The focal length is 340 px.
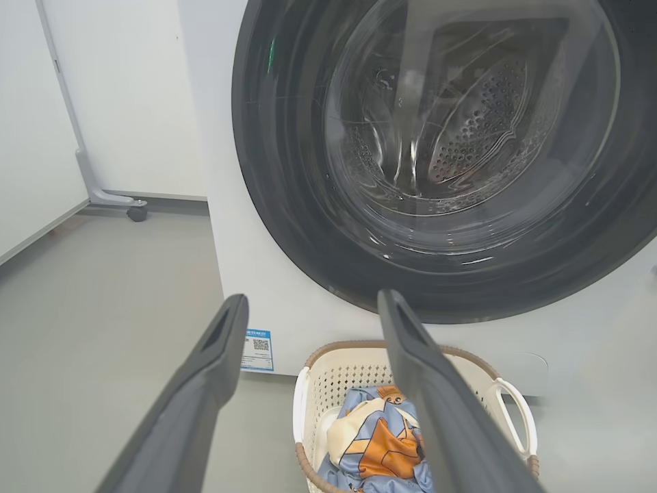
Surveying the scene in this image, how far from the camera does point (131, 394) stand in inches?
22.05

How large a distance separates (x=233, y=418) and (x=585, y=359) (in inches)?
22.52

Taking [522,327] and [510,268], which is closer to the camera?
[510,268]

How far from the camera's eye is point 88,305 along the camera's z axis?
74.2cm

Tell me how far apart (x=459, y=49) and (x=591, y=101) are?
0.149 metres

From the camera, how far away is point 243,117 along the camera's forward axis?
1.159ft

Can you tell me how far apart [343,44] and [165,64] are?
2.479 ft

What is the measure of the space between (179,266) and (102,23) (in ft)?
2.158

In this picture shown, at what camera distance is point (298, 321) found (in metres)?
0.519

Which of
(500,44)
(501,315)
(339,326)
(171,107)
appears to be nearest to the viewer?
(500,44)

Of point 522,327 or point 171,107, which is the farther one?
point 171,107

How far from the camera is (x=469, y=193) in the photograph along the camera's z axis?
1.496 ft

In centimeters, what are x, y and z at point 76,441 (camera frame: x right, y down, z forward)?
(-39.9, 30.9, 48.3)

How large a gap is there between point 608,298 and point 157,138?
3.628 feet

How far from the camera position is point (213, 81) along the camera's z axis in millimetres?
356

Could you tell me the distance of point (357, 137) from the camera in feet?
1.352

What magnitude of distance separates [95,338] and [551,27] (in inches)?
34.52

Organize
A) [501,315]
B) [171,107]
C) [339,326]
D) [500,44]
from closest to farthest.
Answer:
[500,44] < [501,315] < [339,326] < [171,107]

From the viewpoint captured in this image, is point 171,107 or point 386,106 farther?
point 171,107

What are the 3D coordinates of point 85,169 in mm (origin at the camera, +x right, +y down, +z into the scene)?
(-768, -246, 1015)

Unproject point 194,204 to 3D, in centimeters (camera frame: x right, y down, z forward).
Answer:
(-48.5, -15.3, 119.9)

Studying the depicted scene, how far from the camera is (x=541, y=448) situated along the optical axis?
536 millimetres

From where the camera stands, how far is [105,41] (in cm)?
85.1
